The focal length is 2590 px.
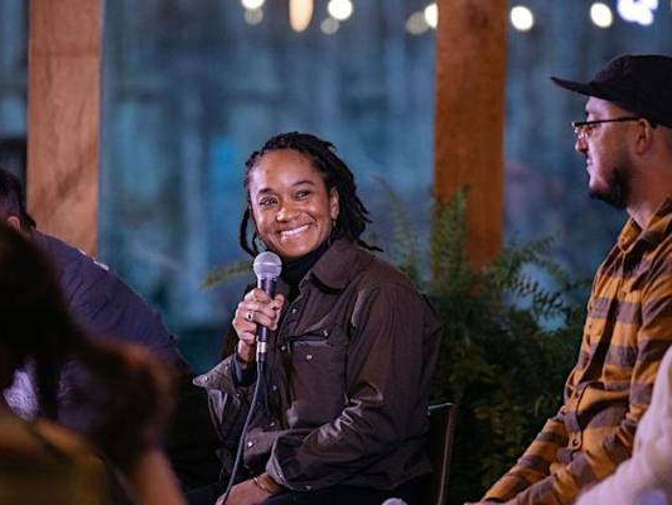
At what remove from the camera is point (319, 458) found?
6.43m

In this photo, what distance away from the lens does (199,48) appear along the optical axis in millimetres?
10829

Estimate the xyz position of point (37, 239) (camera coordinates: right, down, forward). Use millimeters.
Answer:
(-845, -37, 7319)

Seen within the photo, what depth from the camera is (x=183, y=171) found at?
10.8 metres

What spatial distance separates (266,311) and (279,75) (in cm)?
439

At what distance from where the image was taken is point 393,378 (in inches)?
255

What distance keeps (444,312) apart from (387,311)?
2.33 meters

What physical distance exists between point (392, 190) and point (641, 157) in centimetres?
442

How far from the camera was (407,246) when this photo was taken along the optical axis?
362 inches

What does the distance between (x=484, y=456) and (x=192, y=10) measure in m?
2.93

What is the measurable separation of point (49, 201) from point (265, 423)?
125 inches

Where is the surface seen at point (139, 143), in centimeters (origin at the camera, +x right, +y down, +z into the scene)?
(-82, -46, 1081)

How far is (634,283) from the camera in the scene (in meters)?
5.43

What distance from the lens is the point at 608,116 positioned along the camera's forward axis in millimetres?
5847

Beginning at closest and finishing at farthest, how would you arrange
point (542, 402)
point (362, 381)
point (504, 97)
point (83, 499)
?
point (83, 499) → point (362, 381) → point (542, 402) → point (504, 97)

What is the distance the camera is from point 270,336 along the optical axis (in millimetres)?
6827

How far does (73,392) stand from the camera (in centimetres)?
370

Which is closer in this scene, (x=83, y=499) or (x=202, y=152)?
(x=83, y=499)

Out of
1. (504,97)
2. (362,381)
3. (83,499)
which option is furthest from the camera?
(504,97)

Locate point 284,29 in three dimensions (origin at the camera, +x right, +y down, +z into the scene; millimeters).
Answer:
(-217, -932, 10843)

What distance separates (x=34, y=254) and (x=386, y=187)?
596 centimetres

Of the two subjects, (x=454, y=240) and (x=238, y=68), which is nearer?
(x=454, y=240)

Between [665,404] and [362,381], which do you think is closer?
[665,404]
